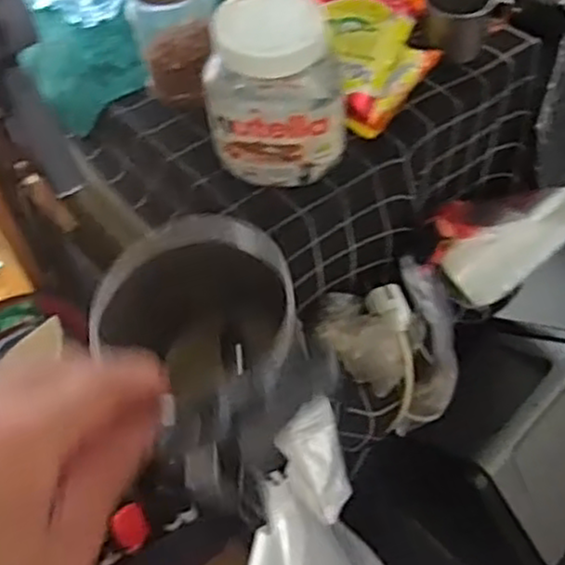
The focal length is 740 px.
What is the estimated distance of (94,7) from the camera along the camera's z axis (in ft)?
2.60

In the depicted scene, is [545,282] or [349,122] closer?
[349,122]

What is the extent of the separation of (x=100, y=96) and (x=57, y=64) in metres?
0.06

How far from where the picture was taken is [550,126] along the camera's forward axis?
5.497ft

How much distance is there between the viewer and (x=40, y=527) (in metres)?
0.24

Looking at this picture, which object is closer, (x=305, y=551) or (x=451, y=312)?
(x=305, y=551)

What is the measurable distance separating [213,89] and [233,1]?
0.07 m

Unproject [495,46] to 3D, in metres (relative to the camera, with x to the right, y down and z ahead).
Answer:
(0.217, -0.240, 0.736)

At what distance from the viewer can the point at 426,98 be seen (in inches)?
27.13

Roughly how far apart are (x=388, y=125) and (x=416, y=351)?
8.87 inches

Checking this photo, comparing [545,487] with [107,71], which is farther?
[545,487]

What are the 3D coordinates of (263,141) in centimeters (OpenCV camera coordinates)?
(-1.6, -11.6, 60.0)

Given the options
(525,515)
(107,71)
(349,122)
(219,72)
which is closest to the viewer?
(219,72)

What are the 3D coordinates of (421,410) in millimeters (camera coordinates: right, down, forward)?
(155, 141, 844)

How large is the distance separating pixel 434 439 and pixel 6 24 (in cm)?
71.8

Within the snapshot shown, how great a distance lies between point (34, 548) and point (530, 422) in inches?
32.55

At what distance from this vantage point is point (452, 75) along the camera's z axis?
72.1 centimetres

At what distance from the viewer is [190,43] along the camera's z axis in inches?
26.32

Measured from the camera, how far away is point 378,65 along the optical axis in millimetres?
676

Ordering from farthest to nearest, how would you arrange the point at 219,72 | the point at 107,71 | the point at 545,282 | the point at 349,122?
the point at 545,282 > the point at 107,71 > the point at 349,122 > the point at 219,72

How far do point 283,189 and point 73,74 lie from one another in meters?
0.26

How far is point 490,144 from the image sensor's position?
809mm

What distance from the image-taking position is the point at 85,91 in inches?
28.74
